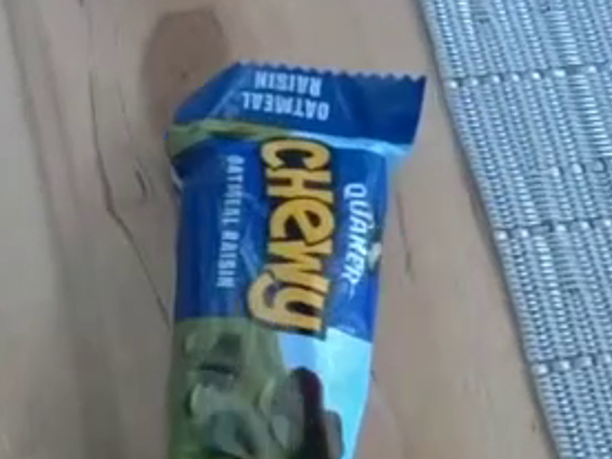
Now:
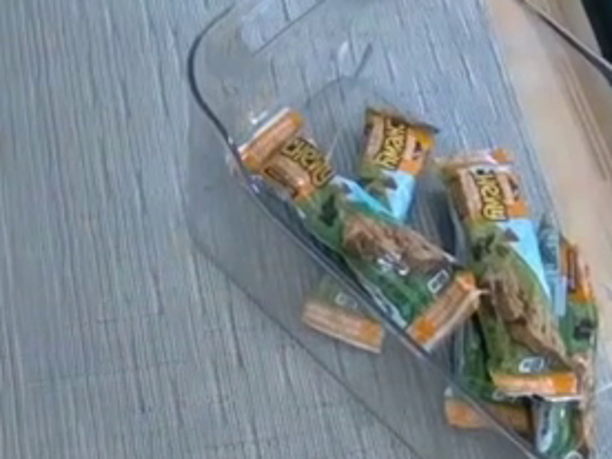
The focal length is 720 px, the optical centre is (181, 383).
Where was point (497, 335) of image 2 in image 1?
out of view
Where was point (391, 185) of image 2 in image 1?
out of view
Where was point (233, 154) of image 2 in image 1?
out of view
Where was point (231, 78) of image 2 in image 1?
out of view
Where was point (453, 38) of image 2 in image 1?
out of view
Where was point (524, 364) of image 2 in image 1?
out of view
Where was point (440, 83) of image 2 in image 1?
out of view
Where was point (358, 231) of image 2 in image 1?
out of view
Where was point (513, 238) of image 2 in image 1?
out of view
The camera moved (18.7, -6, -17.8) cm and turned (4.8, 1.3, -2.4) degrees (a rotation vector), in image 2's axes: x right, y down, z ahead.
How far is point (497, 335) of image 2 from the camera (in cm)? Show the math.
Same point in image 1: out of view, so can't triangulate
Estimated depth: about 32.2 cm
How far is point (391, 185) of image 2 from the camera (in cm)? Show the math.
Same point in image 1: out of view, so can't triangulate
Estimated depth: about 35.8 cm
